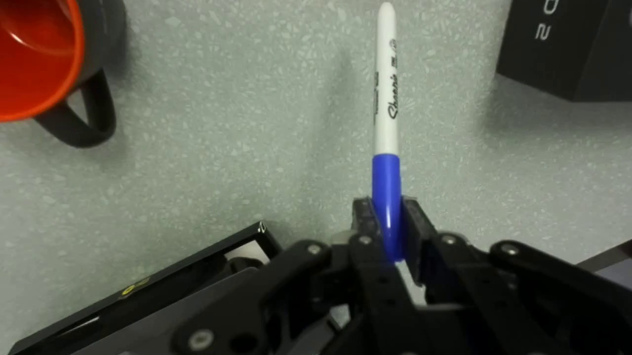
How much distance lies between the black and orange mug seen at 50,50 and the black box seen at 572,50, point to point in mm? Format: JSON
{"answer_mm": 296}
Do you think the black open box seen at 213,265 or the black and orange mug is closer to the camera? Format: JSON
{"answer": "black and orange mug"}
